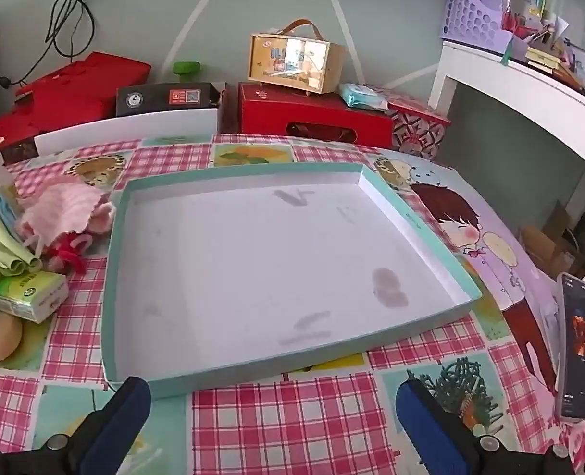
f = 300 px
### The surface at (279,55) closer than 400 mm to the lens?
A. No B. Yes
A

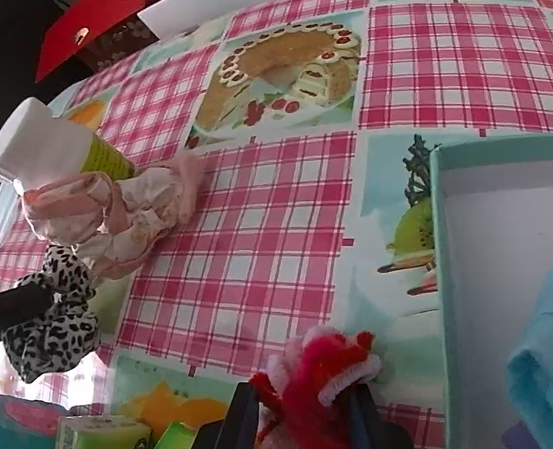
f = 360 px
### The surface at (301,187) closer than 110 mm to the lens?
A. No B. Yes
A

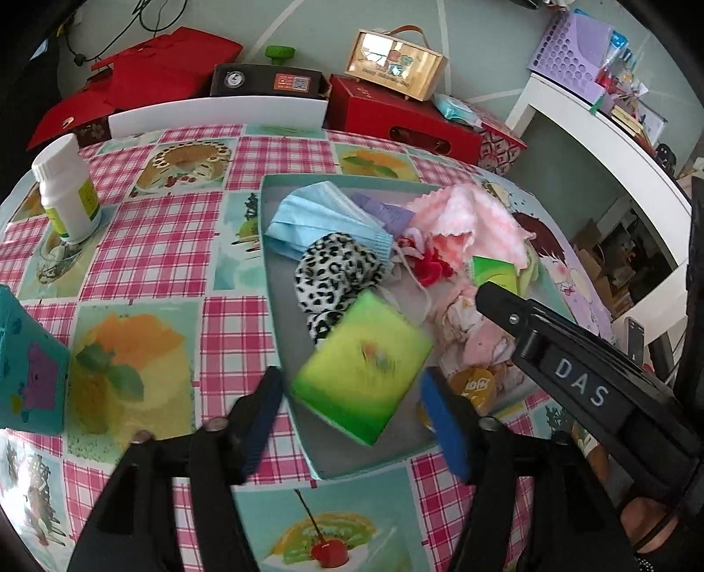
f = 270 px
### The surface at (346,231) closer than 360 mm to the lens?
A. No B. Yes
B

